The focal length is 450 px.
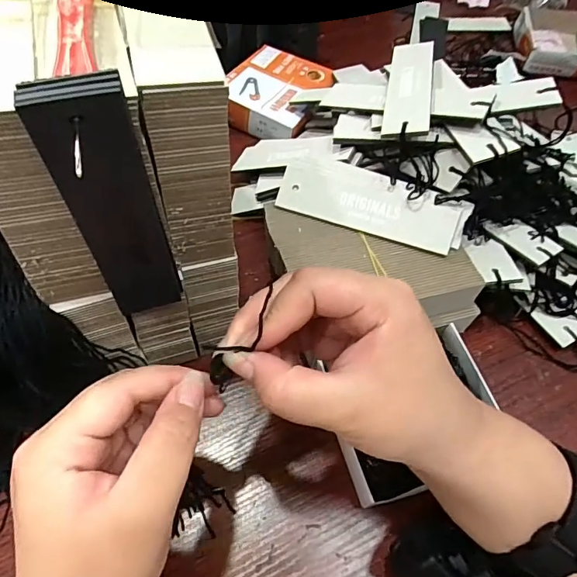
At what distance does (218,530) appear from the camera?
27.6 cm

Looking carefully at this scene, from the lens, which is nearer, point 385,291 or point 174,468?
point 174,468

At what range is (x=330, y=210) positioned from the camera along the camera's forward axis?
32.5 centimetres

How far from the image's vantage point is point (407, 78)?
1.145 ft

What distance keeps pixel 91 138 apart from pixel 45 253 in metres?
0.076

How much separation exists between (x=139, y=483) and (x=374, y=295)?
11.5cm

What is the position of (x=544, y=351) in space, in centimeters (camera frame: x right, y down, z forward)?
(20.2, 5.0, 35.7)

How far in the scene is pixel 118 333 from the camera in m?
0.261

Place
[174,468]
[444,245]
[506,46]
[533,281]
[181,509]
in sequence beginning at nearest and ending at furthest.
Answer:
[174,468], [181,509], [444,245], [533,281], [506,46]

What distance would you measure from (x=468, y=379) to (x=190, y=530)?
210 millimetres

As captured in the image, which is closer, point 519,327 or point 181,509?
point 181,509

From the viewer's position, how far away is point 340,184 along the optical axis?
12.88 inches

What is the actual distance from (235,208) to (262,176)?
0.037 m

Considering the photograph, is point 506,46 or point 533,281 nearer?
point 533,281

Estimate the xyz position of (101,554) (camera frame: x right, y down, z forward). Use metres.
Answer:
(-0.064, 0.091, 0.154)

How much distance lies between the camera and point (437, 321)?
32.8 centimetres

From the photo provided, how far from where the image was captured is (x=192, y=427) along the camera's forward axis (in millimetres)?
176

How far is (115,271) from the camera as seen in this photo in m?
0.214

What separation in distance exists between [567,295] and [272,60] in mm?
378

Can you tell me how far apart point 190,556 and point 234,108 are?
391 millimetres

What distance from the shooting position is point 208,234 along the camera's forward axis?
0.235m

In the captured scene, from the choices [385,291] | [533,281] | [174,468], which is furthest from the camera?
[533,281]

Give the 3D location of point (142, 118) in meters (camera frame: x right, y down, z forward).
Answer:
(-0.056, -0.065, 0.173)
